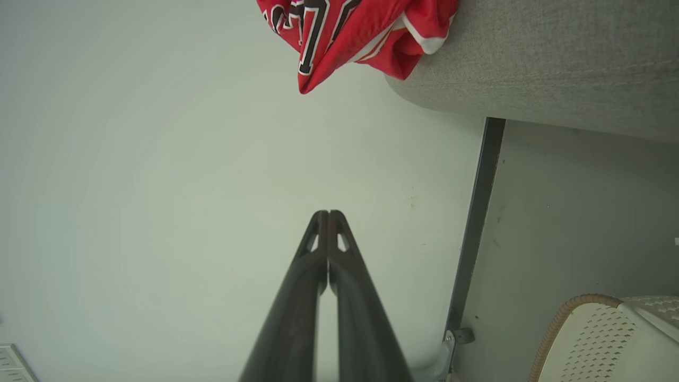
Please report the distance between the lens and the surface at (192, 127). -> Depth: 43.5 cm.
What is the distance between the camera and the surface at (149, 131)? -> Approximately 42.3 cm.
Please determine how far apart the surface at (192, 127) and the surface at (76, 208) are. -> Approximately 25.7 cm.
Estimate the camera's range to the surface at (170, 32). -> It's roughly 39.0 cm from the lens.
Checking: how far is the surface at (137, 207) from my camera right now? -> The surface at (137, 207) sits about 45.6 cm away.
camera to the surface at (64, 115) distance pls -> It's about 39.0 cm away.
